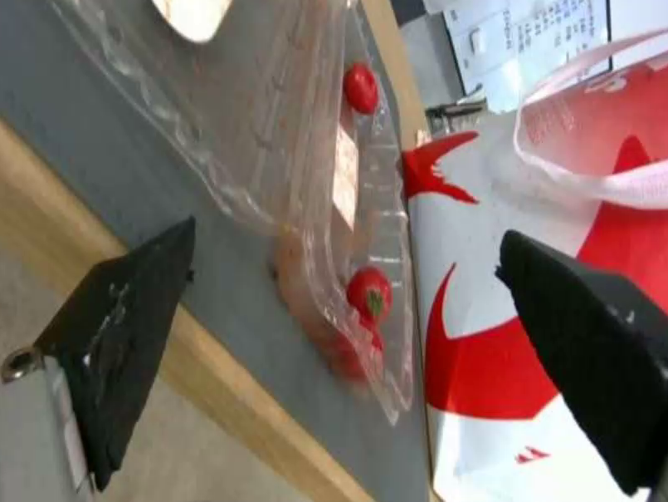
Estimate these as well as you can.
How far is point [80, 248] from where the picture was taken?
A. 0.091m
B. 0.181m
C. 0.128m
A. 0.091m
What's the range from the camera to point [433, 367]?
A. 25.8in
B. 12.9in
B. 12.9in
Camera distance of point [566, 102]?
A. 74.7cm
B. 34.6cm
B. 34.6cm
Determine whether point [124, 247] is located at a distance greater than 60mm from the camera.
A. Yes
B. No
A. Yes
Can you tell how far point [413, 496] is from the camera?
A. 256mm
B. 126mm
A. 256mm
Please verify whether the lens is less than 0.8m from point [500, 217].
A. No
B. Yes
B. Yes
